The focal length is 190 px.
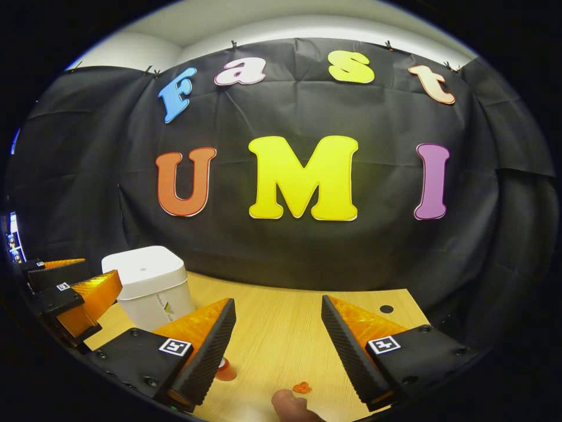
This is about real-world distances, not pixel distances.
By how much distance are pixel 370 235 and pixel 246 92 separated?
79.5cm

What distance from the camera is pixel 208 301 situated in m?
0.57

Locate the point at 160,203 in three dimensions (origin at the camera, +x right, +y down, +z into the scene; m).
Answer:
(-0.542, -0.042, 0.717)

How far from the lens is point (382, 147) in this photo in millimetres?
531

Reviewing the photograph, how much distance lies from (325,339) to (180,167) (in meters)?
0.87

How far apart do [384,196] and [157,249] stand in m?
0.72

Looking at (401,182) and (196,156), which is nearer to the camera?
(401,182)

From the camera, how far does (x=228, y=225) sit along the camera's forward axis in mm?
654

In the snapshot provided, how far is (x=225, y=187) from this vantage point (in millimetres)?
650

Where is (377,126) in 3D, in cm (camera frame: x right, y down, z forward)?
(33.7, -33.5, 53.1)

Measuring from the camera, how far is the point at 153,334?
0.205 feet

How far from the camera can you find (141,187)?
73.0 cm

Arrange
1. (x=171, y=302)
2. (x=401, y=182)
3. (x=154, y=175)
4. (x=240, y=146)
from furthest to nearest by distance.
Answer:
(x=154, y=175) → (x=240, y=146) → (x=401, y=182) → (x=171, y=302)

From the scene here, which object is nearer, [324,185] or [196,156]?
[324,185]

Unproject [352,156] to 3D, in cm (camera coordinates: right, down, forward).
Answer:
(23.2, -20.2, 55.3)

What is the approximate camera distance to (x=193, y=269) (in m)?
0.72

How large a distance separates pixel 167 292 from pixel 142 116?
1.08 meters

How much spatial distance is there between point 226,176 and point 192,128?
1.079 ft

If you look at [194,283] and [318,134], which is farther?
[194,283]

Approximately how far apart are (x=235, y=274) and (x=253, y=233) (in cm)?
21.6

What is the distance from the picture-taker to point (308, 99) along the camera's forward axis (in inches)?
22.94

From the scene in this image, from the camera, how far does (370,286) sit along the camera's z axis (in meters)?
0.60

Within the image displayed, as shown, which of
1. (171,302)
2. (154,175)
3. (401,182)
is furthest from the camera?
(154,175)
